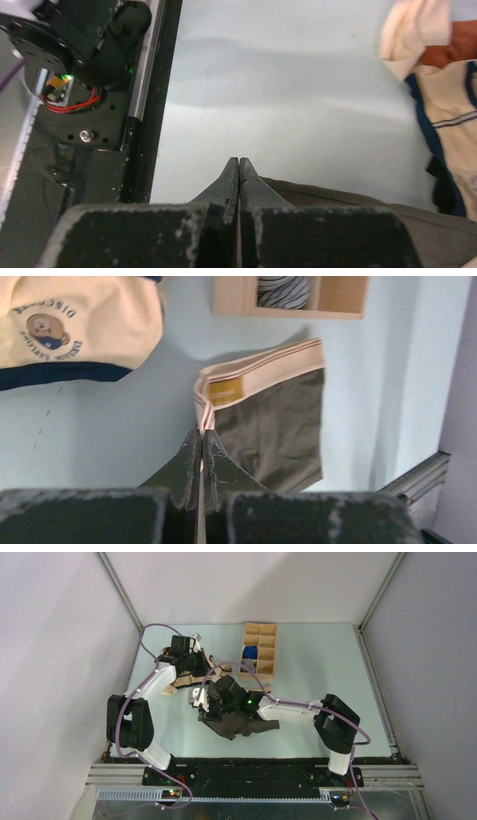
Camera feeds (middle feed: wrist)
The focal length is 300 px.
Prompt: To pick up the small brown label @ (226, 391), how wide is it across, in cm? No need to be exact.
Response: Close to 2 cm.

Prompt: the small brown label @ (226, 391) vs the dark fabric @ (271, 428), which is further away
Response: The dark fabric, it's more distant.

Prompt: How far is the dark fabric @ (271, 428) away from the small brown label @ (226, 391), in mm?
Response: About 84 mm apart.

